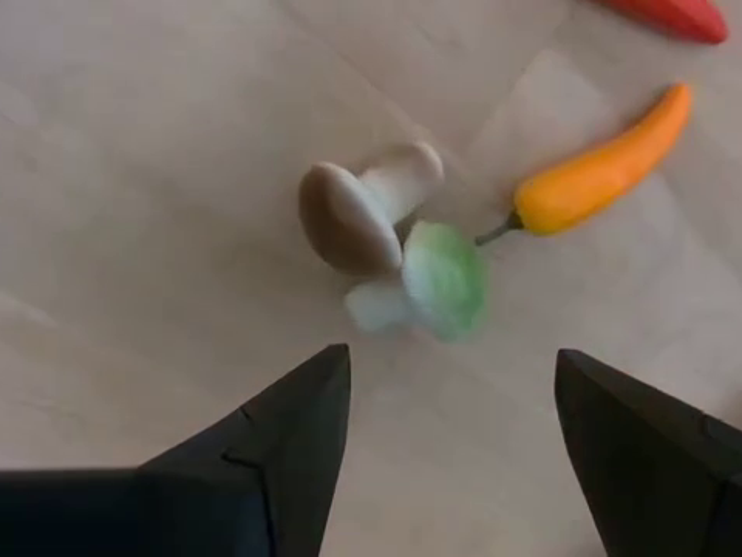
Q: After turning the image 90 degrees clockwise, is the white mushroom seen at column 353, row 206 below or above the orange pepper seen at column 572, row 191?
A. above B. below
A: A
Q: Passing an item from the spot of the orange pepper seen at column 572, row 191 to the spot of the white mushroom, which image direction does it move: right or left?
A. left B. right
A: A
